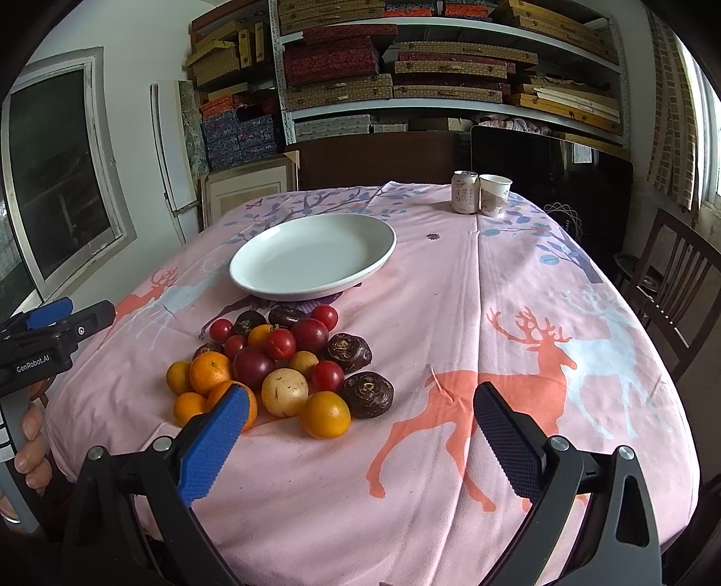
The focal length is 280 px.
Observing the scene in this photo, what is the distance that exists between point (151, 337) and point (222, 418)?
0.347 metres

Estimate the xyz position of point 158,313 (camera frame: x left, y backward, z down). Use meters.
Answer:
(0.333, -0.362, 0.010)

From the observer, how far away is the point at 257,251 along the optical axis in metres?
0.449

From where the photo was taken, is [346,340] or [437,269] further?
[437,269]

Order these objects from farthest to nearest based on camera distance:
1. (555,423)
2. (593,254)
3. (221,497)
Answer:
(593,254)
(555,423)
(221,497)

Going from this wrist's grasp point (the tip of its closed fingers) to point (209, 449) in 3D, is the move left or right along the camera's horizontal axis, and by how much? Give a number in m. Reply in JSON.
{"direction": "left", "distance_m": 0.051}

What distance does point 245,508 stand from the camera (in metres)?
0.145

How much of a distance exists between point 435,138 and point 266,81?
1297 millimetres

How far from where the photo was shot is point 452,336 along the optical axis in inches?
10.86

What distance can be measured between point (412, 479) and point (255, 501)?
11.2cm

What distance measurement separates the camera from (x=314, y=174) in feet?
4.299

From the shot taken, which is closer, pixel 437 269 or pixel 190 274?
pixel 437 269

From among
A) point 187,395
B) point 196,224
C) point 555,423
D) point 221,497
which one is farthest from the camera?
point 196,224

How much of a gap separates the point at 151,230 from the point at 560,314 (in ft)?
5.526

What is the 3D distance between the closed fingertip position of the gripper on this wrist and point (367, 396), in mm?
87

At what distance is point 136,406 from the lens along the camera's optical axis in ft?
0.718

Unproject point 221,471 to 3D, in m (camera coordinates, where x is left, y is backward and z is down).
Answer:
(0.111, -0.170, 0.129)

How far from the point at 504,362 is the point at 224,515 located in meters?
0.274

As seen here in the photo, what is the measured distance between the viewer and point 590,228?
1030mm

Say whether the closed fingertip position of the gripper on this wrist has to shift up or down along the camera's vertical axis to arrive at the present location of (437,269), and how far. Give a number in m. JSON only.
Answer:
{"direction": "up", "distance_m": 0.091}

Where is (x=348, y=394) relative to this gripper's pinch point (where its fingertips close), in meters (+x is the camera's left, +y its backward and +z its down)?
(0.013, -0.085, 0.033)

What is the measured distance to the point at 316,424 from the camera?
0.615ft

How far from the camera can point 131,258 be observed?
3.373 feet

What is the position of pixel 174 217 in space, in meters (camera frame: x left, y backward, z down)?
(1.095, -1.282, -0.520)

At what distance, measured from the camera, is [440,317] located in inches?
11.93

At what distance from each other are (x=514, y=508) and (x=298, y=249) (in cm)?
46.6

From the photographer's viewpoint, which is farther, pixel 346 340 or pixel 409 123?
pixel 409 123
